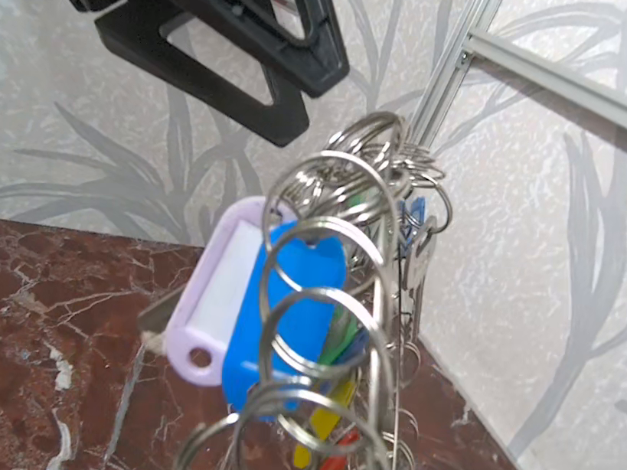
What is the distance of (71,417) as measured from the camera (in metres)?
0.431

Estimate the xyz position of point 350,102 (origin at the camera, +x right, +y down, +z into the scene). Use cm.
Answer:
(5.8, -19.2, 78.5)

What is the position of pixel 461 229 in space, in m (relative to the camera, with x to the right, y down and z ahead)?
(0.226, -0.009, 0.771)

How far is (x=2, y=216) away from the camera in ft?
2.223

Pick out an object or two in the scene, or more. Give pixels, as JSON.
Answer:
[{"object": "yellow tag", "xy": [318, 429]}, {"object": "lilac tag", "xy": [218, 290]}]

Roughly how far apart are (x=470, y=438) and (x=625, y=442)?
164 mm

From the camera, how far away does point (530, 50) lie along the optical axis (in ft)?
2.305

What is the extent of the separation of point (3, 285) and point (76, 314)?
7.1 cm

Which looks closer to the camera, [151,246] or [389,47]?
[151,246]

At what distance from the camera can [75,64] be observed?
2.041 ft

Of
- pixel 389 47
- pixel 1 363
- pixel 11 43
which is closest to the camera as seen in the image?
pixel 1 363

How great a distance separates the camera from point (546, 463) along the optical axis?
61.3cm

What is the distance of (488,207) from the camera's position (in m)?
0.735

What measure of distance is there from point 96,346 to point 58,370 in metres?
0.045

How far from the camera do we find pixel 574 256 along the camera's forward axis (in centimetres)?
61.6

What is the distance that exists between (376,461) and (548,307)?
2.053 ft

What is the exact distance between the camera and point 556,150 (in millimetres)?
652
